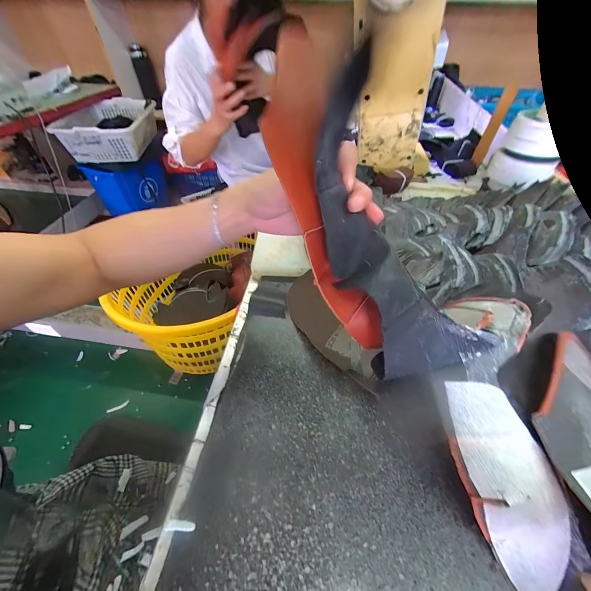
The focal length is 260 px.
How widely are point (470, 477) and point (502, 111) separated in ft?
2.713

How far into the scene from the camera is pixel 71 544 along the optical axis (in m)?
0.272

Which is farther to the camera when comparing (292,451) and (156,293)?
(156,293)

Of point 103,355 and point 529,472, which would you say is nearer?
point 529,472

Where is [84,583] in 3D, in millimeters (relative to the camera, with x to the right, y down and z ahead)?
(-200, 274, 251)

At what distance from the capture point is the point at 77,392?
113.2 cm

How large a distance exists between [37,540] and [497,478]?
42.6 centimetres

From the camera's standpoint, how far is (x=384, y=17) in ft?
1.486

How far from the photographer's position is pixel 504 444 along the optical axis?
0.196m

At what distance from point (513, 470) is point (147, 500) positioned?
386mm

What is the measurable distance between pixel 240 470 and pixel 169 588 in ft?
0.272

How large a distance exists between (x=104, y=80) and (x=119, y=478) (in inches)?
100.95

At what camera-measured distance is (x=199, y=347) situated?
2.356 ft

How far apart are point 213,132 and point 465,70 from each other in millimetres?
2105

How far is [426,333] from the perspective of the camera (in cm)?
20.7

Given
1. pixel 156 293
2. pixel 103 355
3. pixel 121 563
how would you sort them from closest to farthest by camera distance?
pixel 121 563 < pixel 156 293 < pixel 103 355

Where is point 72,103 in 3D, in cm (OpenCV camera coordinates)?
(-132.1, -113.8, 157.1)

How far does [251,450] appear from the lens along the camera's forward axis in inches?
9.88

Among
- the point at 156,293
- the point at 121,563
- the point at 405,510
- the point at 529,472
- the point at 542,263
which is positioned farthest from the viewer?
the point at 156,293

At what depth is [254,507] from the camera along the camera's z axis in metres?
0.222

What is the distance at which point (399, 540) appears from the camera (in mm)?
209

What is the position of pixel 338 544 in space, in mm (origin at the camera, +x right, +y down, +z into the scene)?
(34, 195, 207)

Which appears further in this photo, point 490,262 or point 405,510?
point 490,262
